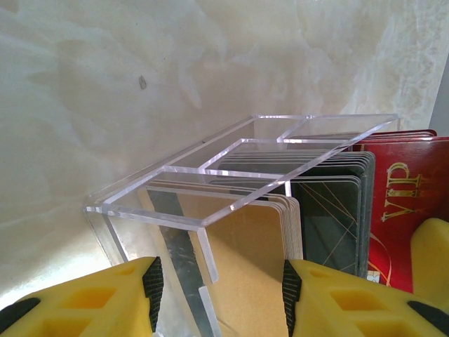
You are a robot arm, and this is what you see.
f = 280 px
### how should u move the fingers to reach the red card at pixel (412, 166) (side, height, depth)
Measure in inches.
Right by 2.9 in, up by 1.1 in and forward by 1.0 in

